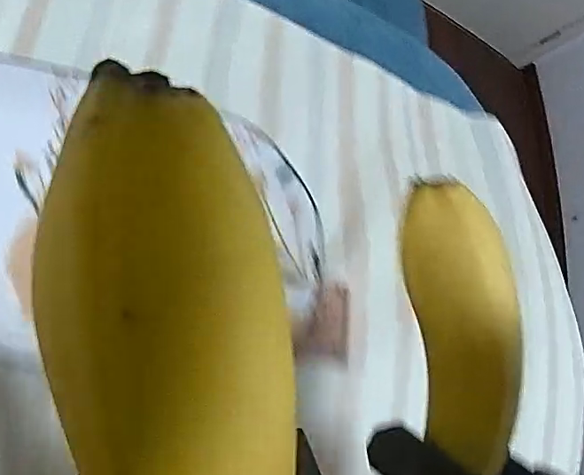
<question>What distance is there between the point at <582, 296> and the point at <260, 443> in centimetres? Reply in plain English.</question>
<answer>Straight-line distance, the point at <582, 296> to the point at <260, 443>: 196 centimetres.</answer>
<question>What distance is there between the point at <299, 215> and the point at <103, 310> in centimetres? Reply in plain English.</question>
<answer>Straight-line distance, the point at <299, 215> to the point at <103, 310>: 31 centimetres.</answer>
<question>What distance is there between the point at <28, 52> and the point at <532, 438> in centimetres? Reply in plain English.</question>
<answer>Straight-line distance, the point at <28, 52> to the point at <532, 438>: 49 centimetres.</answer>
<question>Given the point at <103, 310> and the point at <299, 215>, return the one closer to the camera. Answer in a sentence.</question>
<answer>Comparing how far the point at <103, 310> and the point at <299, 215> are from the camera, the nearer is the point at <103, 310>.</answer>
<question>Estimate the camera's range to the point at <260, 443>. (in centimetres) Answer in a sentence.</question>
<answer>The depth at the point at <260, 443> is 8 centimetres.</answer>
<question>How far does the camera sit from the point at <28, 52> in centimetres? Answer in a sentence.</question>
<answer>The estimated depth of the point at <28, 52> from the camera is 29 centimetres.</answer>
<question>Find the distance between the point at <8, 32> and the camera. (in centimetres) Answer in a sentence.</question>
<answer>Relative to the camera, the point at <8, 32> sits at a depth of 29 centimetres.</answer>
